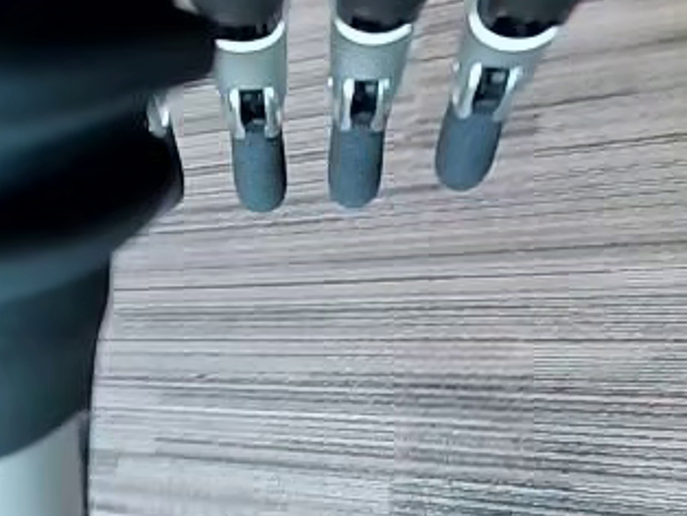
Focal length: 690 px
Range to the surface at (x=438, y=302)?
about 0.676 m
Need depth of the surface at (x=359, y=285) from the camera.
about 0.704 m
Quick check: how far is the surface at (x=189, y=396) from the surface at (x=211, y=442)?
about 0.058 m
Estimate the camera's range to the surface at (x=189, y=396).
about 0.719 m
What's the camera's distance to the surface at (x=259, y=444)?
about 0.681 m
